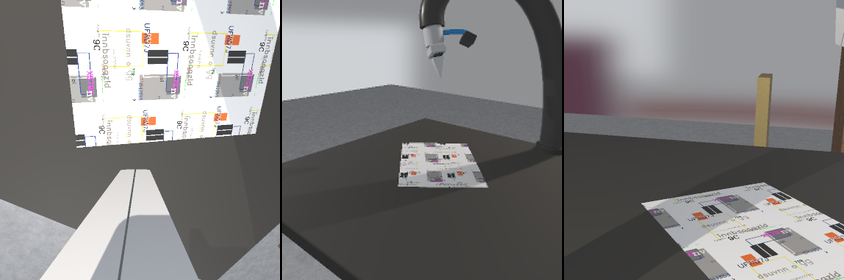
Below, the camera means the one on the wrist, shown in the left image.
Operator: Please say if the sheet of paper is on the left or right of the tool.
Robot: Hmm, right.
